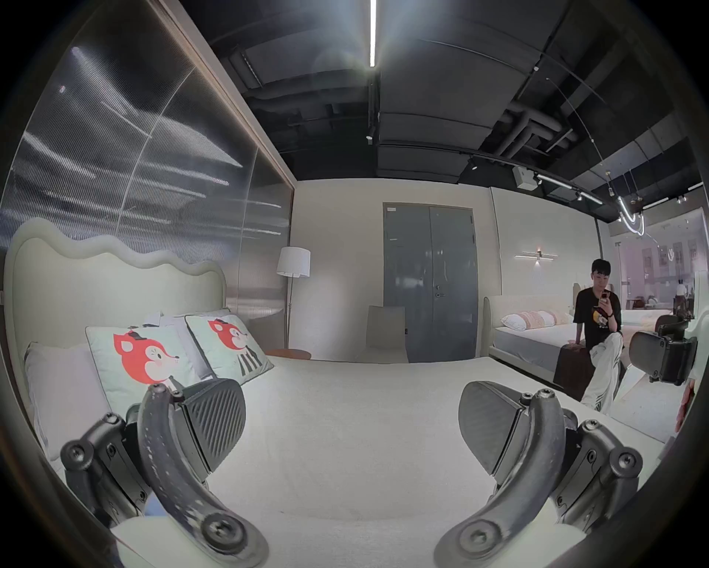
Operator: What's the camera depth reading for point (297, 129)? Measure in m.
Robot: ~2.87m
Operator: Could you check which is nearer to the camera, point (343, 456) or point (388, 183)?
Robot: point (343, 456)
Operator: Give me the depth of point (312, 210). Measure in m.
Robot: ~3.01m
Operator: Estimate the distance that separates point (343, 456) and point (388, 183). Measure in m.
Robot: ~3.26m
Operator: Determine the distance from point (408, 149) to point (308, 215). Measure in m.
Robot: ~1.71m
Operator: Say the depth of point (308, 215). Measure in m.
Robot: ~3.00m
